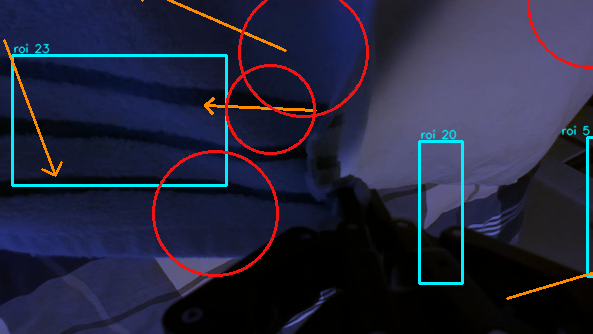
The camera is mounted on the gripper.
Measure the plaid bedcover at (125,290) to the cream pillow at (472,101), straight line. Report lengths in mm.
365 mm
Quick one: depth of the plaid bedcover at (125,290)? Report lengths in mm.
346 mm
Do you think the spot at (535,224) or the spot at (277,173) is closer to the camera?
the spot at (277,173)
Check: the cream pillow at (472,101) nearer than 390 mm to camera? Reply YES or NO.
YES
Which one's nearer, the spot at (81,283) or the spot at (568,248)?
the spot at (81,283)
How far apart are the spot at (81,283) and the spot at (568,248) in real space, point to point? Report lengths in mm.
1585 mm
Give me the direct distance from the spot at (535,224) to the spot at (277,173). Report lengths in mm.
1564 mm
